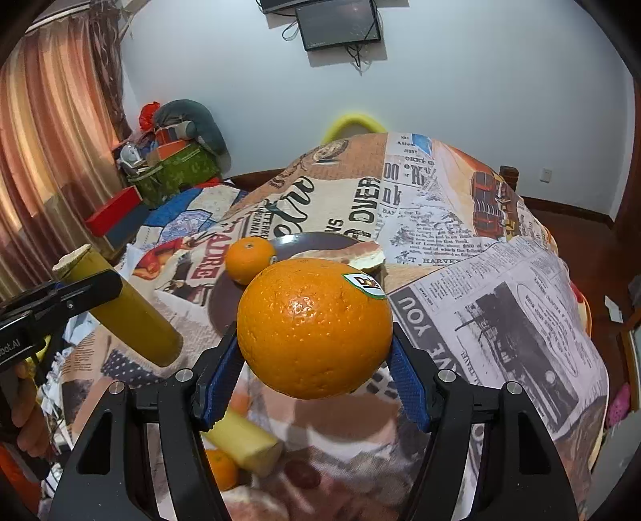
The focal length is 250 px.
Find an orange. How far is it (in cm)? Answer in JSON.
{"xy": [315, 327], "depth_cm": 7.9}
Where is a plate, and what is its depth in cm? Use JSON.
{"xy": [320, 242], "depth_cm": 32.1}
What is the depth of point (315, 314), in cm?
8.0
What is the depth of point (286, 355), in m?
0.080
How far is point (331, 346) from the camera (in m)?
0.078
